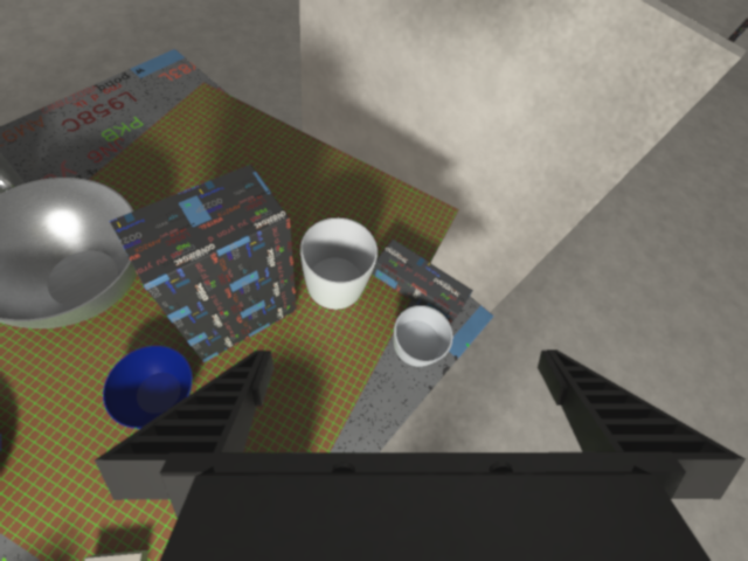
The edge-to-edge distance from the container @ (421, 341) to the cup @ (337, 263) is 53 millimeters.
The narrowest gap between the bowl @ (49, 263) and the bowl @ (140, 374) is 52 millimeters.
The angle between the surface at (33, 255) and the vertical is 47 degrees.
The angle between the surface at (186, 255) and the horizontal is 0 degrees.
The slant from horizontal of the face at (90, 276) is 0 degrees.
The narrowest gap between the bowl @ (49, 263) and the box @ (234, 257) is 37 millimeters.
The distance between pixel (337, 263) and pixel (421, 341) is 145 millimeters.
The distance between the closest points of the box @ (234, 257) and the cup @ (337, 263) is 19 millimeters.
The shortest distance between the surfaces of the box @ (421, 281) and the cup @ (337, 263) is 10 millimeters.
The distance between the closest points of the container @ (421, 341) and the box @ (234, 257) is 117 millimeters.
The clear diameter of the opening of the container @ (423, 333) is 65 millimeters.
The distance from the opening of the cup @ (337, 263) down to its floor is 77 millimeters.
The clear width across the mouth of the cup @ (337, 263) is 80 millimeters.
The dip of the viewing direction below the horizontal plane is 62 degrees.
